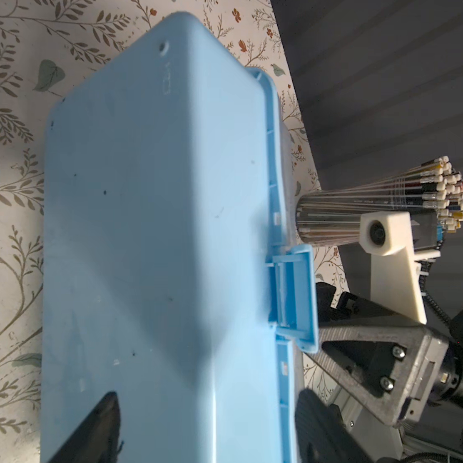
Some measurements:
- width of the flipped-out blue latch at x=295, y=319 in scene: 0.022 metres.
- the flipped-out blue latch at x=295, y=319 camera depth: 0.146 metres.
